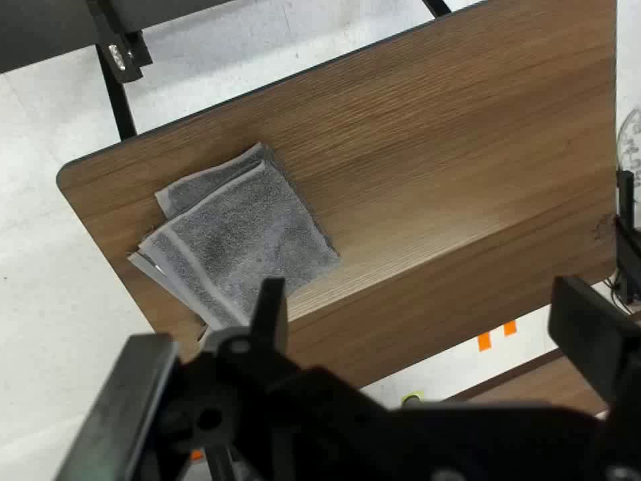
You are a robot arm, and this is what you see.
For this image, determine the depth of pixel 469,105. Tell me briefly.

Maybe 0.546 m.

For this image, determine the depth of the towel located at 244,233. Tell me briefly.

Maybe 0.546 m.

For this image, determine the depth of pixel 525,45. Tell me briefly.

Maybe 0.527 m.

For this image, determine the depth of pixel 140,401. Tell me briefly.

Maybe 0.095 m.

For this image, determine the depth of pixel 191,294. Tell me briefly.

Maybe 0.562 m.

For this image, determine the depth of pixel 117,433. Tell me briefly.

Maybe 0.087 m.

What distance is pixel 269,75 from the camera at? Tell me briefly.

Depth: 1.132 m.

